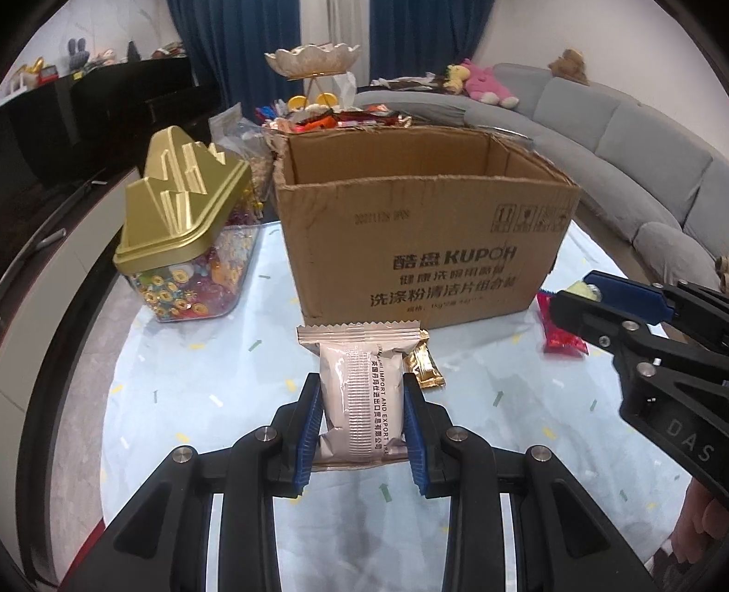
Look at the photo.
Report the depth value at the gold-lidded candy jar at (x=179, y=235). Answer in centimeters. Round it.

21 centimeters.

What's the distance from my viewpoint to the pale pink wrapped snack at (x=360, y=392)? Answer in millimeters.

95 millimeters.

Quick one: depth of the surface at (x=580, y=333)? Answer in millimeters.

96 millimeters.

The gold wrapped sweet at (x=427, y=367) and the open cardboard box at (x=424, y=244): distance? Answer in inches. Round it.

4 inches.

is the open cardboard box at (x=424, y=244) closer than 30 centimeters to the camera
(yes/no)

Yes.

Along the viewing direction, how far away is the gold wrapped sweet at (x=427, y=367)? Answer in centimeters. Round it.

23 centimeters.

